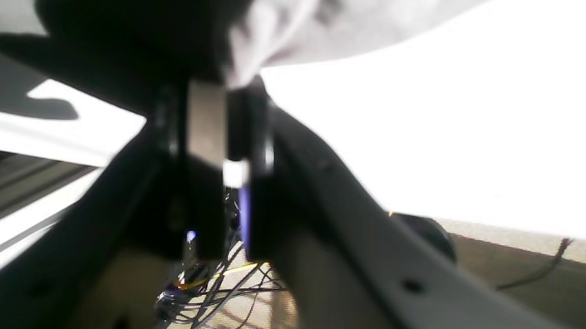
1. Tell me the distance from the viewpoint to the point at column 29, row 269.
The depth is 5.9cm.
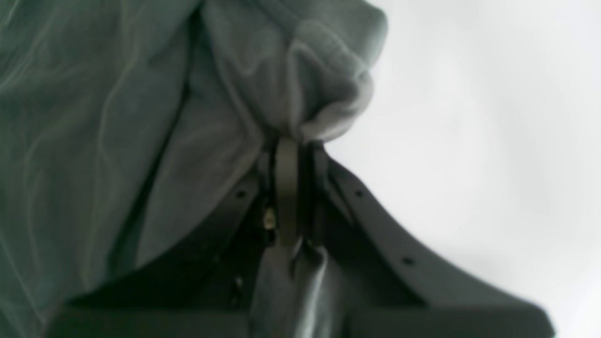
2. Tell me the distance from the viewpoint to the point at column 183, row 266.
The depth is 5.5cm.
